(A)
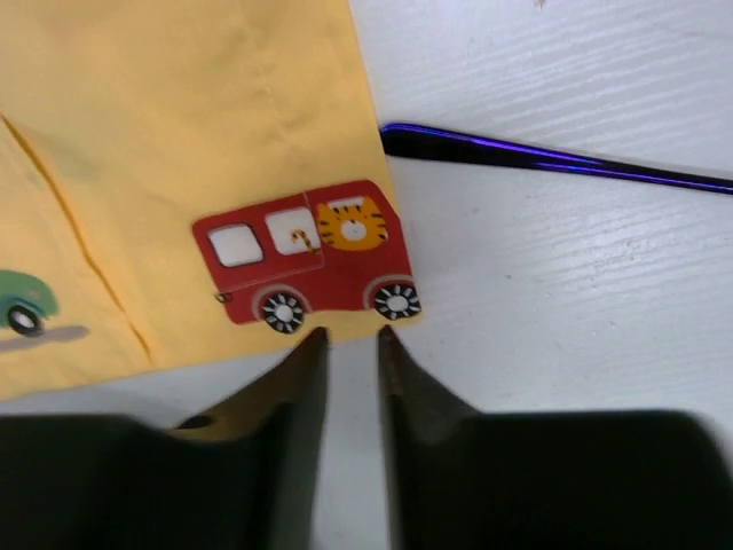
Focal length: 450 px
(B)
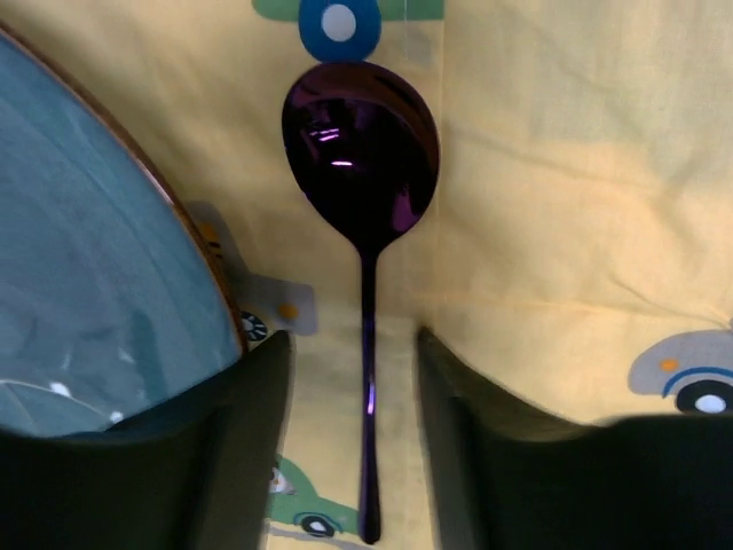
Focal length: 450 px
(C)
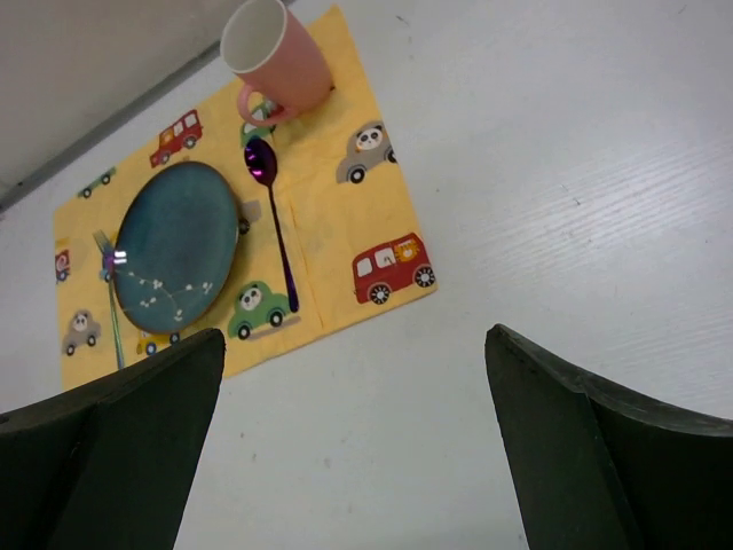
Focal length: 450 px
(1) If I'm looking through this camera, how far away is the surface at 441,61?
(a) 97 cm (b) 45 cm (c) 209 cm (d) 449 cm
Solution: b
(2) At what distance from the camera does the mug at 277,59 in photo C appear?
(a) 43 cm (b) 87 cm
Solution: a
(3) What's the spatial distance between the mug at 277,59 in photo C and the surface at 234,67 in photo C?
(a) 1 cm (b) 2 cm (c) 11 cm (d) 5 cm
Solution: d
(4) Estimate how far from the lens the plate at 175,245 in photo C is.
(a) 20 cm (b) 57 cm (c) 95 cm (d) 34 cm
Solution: b
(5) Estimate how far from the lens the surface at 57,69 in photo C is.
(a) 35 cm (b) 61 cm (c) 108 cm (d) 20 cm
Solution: b
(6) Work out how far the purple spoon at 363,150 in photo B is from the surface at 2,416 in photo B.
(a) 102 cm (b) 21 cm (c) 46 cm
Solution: b
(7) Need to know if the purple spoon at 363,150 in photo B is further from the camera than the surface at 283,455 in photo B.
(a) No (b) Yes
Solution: a
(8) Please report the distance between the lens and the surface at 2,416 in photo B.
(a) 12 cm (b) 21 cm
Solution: b
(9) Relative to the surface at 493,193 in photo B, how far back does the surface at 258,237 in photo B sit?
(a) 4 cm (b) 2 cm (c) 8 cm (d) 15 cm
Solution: b
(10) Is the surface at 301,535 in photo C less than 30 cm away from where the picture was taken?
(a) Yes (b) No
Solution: b
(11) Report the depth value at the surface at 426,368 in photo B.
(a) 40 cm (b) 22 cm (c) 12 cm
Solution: c
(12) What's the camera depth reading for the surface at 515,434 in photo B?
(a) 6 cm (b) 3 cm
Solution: a
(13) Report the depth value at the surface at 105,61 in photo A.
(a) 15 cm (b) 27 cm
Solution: a
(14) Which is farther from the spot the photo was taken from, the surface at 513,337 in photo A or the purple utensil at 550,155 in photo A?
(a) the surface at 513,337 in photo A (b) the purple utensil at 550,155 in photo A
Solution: a
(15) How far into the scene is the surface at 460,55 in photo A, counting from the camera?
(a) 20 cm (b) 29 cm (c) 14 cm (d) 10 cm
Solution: c
